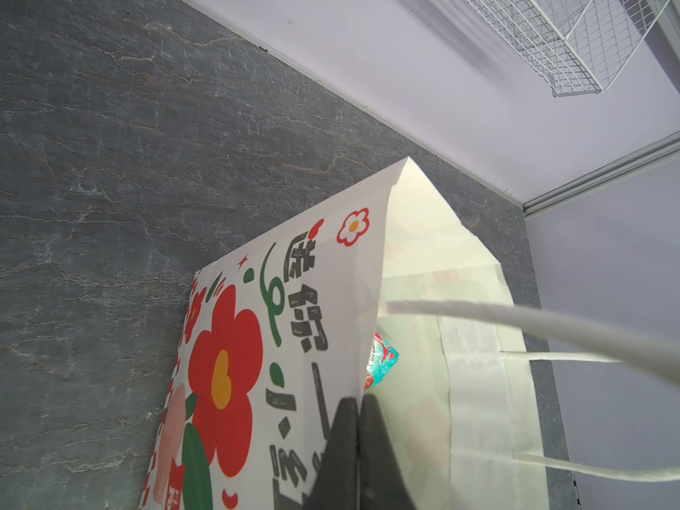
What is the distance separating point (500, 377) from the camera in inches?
8.07

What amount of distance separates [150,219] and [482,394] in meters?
0.361

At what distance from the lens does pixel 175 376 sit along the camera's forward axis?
25.9 centimetres

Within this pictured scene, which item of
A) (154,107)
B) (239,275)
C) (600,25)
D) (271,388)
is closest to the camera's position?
(271,388)

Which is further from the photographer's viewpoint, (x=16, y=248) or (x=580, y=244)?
(x=580, y=244)

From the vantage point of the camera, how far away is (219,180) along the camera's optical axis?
1.248 feet

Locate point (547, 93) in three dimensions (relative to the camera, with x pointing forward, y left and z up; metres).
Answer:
(0.547, -0.412, 0.300)

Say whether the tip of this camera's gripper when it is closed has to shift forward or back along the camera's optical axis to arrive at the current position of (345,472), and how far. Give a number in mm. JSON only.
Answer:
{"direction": "back", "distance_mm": 29}

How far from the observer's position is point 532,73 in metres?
0.515

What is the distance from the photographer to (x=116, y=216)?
1.028 feet

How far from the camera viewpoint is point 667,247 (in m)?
0.587

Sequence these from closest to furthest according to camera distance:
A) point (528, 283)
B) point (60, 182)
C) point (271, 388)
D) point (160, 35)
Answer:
point (271, 388) → point (60, 182) → point (160, 35) → point (528, 283)

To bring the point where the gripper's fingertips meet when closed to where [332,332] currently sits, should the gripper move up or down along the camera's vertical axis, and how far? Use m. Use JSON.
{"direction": "up", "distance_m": 0.025}

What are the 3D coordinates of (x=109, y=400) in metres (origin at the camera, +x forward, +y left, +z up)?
(0.271, 0.208, -0.123)

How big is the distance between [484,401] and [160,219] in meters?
0.359

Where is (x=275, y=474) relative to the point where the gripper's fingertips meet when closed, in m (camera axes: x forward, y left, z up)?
(0.005, 0.025, -0.020)

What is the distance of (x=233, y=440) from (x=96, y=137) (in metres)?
0.355

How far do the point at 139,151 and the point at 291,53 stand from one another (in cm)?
31.3

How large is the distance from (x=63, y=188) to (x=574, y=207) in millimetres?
1012

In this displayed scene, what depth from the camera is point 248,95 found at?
442mm

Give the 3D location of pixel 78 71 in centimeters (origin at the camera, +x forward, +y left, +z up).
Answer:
(33.5, 29.4, 19.4)

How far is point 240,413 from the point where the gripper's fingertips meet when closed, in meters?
0.059

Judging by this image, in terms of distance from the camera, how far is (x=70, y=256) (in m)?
0.286

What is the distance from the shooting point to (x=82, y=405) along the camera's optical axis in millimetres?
262

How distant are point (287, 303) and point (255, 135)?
14.57 inches

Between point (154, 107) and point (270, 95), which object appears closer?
point (154, 107)
